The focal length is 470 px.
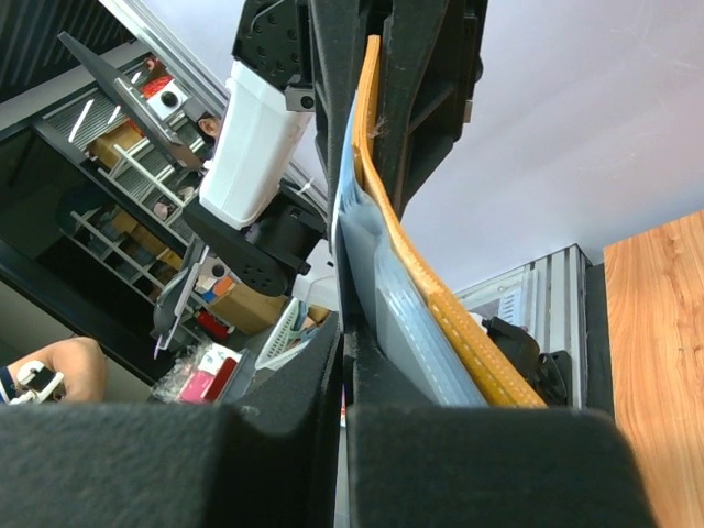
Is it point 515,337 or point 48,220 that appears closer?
point 515,337

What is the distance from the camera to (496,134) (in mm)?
651

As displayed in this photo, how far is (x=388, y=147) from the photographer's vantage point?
0.448 ft

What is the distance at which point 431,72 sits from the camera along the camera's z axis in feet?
0.554

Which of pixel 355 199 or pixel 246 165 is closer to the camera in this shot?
pixel 355 199

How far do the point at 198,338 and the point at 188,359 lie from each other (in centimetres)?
68.7

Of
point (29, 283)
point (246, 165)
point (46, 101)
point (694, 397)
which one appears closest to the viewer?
point (246, 165)

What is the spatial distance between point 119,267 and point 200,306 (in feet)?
2.720

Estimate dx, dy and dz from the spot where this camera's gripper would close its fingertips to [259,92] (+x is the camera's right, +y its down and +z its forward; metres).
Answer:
(-0.061, -0.134, 0.170)

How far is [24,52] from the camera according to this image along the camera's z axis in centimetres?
357.1

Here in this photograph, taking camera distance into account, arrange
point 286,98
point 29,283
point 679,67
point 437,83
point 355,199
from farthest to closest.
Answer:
point 29,283 > point 679,67 > point 286,98 > point 437,83 > point 355,199

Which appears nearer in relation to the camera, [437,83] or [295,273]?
[437,83]

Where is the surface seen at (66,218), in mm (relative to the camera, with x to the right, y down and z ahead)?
(-2547, -409, 4282)

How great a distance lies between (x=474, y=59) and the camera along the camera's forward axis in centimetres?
17.5

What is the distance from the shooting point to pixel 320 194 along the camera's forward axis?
80.3 cm

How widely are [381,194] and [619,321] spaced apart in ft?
1.864

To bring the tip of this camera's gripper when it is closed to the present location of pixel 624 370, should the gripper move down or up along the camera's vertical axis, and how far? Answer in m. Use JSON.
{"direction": "down", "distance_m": 0.099}

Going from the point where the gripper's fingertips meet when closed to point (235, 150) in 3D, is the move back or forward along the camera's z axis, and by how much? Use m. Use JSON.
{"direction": "forward", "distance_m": 0.238}

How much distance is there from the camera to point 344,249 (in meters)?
0.106

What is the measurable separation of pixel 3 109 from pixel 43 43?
2.068 feet

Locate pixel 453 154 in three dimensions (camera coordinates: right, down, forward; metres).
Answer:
(0.151, -0.162, 0.692)

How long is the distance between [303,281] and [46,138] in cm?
453.6

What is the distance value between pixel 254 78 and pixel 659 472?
0.471m

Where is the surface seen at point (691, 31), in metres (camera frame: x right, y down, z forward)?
(0.370, -0.254, 0.497)

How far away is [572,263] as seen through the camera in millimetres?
697

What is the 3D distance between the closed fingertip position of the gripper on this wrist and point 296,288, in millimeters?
339

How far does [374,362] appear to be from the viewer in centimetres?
10.0
